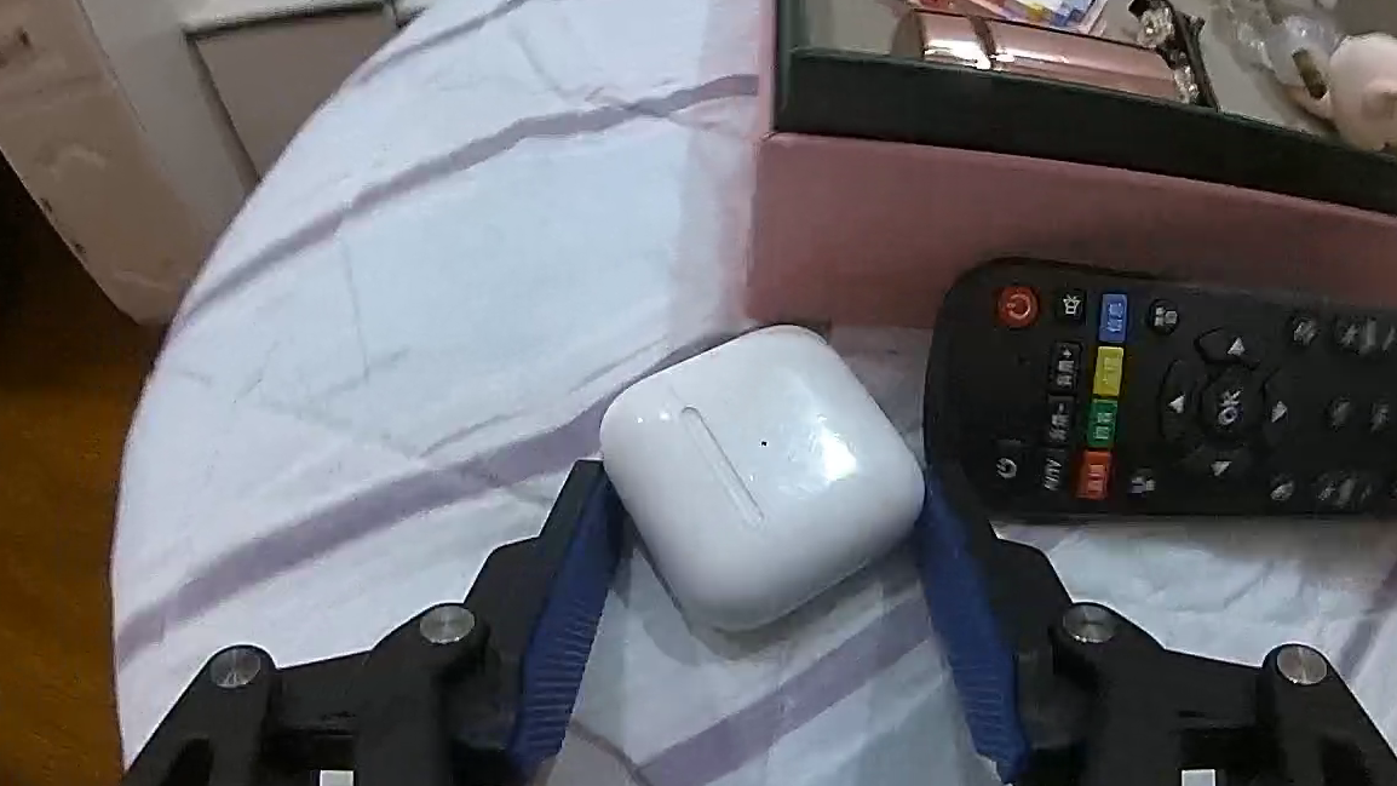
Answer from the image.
If the robot picked up the white earbud case near (x=759, y=466), it would carry it to the pink box near (x=1080, y=221) by moving it to the right in the frame.
To bring the black remote to the horizontal middle of the image, push it to the left.
Along the image's vertical axis, the white earbud case near (x=759, y=466) is displaced from the pink box near (x=1080, y=221) in this direction: down.
